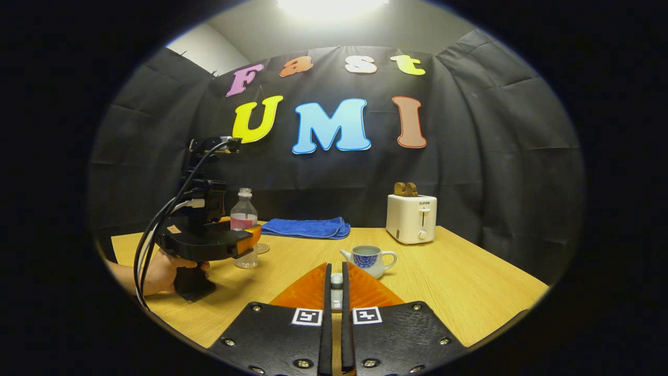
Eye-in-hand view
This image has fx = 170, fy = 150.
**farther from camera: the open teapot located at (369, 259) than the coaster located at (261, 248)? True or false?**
False.

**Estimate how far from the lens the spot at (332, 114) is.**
Approximately 695 mm.

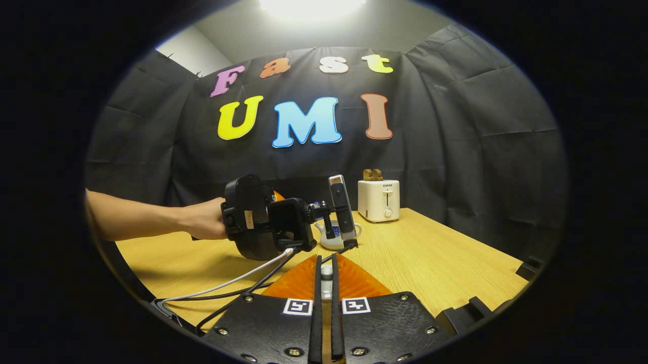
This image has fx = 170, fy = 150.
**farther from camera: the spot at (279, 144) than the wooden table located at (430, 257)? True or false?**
True.

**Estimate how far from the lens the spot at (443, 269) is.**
Approximately 191 mm.

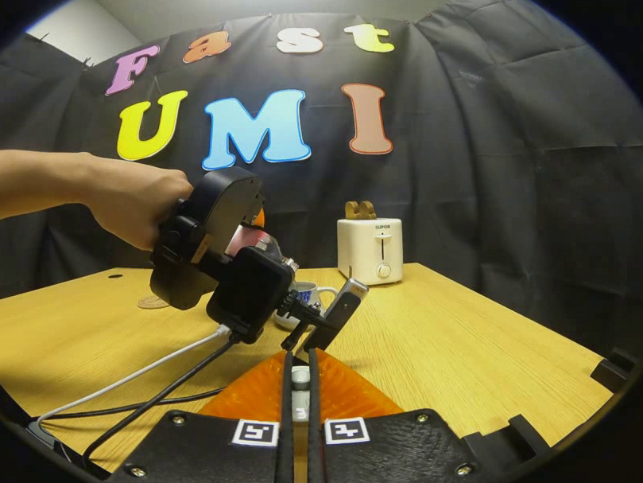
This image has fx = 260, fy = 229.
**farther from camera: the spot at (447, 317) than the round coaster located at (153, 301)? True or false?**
False.

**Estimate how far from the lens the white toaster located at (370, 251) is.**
Approximately 550 mm.

